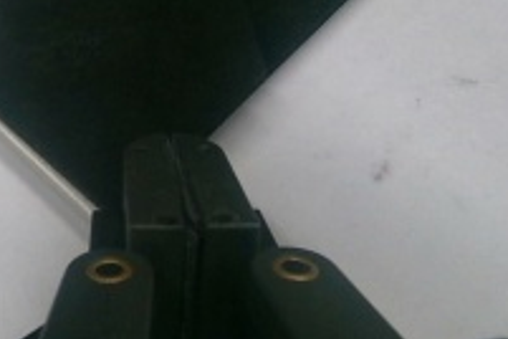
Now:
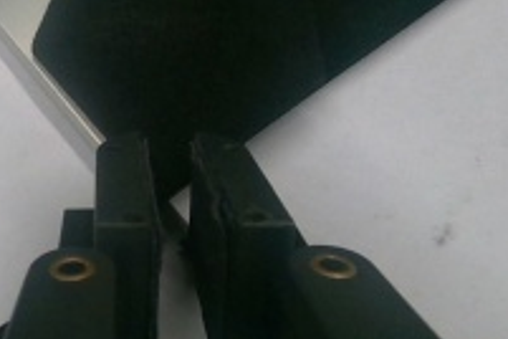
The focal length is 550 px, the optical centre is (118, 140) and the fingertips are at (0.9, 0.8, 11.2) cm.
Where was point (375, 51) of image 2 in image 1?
[314, 34]
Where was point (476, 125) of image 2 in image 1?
[413, 69]
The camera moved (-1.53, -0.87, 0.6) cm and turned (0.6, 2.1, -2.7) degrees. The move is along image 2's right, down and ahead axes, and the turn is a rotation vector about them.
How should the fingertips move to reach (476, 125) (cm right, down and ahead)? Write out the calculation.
Same point in image 1: (413, 69)
Lens distortion: small
Corrected for the turn = (413, 69) rotated by (-0.6, -2.1, 2.7) degrees = (390, 89)
Disparity in x = 390 - 476 = -86 px
Pixels from centre = 390 - 118 = 272 px
Depth = (focal length * move right - pixels from centre * move ahead) / disparity = (550 * (-1.53) - 272 * 0.6) / (-86) = (-841.5 - 163.2) / (-86) = -1004.7 / (-86) = 11.7 cm
Right of the camera = (x - centre x) * depth / focal length = (476 - 118) * 11.7 / 550 = 7.6 cm
Down from the camera = (y - centre y) * depth / focal length = (125 - 140) * 11.7 / 550 = -0.3 cm
Offset = (right, down, depth) - fingertips = (7.6, -0.3, 11.7) - (0.9, 0.8, 11.2) = (6.7, -1.1, 0.5) cm
Between the fingers? no
